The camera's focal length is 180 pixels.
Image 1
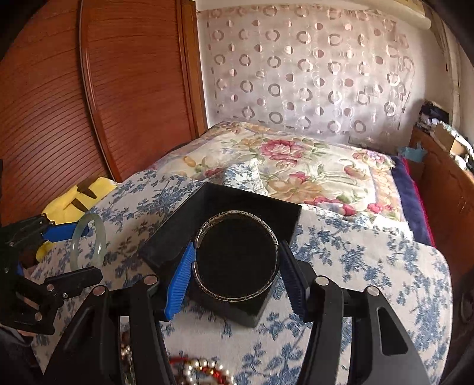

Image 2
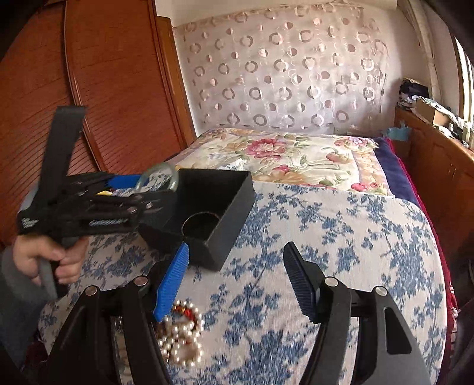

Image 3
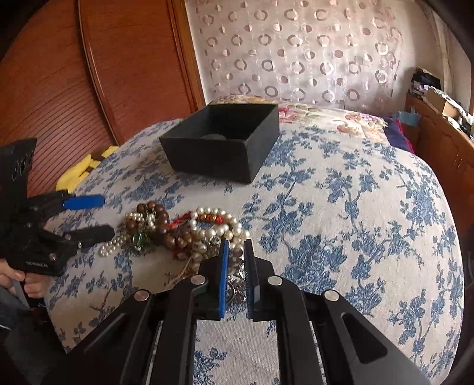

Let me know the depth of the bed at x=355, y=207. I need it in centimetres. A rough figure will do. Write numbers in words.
Sixteen centimetres.
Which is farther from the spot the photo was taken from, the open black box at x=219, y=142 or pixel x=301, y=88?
Pixel x=301, y=88.
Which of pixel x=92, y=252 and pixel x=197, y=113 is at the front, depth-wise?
Pixel x=92, y=252.
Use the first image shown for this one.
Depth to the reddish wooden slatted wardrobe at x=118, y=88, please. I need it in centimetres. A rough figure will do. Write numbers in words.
Sixty-four centimetres.
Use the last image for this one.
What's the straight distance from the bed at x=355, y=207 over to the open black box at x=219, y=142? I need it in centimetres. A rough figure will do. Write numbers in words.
Sixteen centimetres.
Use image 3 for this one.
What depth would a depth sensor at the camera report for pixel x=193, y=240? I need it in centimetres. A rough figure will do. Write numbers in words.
Fifteen centimetres.
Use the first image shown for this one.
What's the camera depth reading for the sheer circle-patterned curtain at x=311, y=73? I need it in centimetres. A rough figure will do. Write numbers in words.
One hundred thirty-nine centimetres.
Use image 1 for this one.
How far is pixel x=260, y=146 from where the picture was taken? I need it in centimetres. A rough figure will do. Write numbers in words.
One hundred eleven centimetres.
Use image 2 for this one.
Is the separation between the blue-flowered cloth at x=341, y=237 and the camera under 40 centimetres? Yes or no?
Yes.
